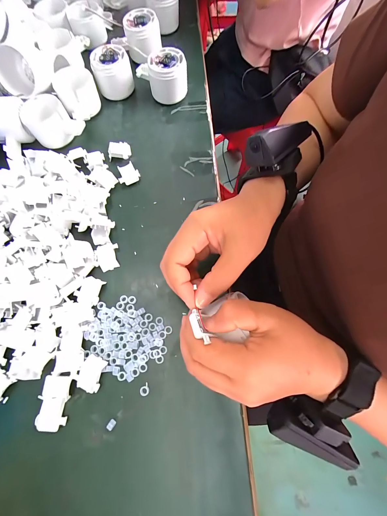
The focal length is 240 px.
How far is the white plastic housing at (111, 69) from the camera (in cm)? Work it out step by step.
Edges: (104, 44), (122, 100)
Physical span ≈ 9.4 cm
Span in pixels = √((122 − 104)² + (100 − 44)²) = 59 px
Depth = focal length × physical span ÷ span in pixels = 240 × 9.4 ÷ 59 = 38.2 cm
